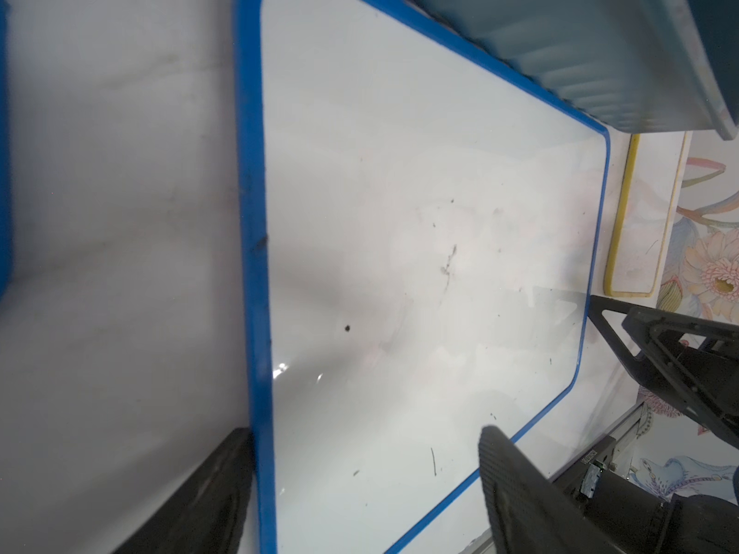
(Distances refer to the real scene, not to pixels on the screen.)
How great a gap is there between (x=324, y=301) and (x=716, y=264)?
0.707 meters

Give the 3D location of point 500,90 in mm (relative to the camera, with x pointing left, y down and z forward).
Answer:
(-66, -88, 153)

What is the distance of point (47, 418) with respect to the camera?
74 mm

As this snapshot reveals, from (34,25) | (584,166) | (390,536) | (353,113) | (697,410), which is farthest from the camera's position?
(584,166)

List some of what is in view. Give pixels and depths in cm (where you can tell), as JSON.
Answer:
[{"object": "storage box wall", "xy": [602, 57]}, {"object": "whiteboard", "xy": [408, 239], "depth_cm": 13.3}]

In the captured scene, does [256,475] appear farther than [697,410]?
No

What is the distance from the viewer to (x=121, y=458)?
0.084 m

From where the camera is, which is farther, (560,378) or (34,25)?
(560,378)

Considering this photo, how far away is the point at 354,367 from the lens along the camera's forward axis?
0.420 ft

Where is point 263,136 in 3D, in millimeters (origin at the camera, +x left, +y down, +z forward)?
(31, -39, 90)

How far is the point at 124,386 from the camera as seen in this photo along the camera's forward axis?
0.082 m

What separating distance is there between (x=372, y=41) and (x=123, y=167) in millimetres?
86

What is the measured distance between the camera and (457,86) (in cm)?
13.4

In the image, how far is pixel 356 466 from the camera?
0.139 meters

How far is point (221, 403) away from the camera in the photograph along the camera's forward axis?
0.098 m

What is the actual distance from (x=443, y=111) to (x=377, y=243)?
0.062 m

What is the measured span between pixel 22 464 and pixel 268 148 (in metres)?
0.094

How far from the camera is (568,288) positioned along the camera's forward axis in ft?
0.832
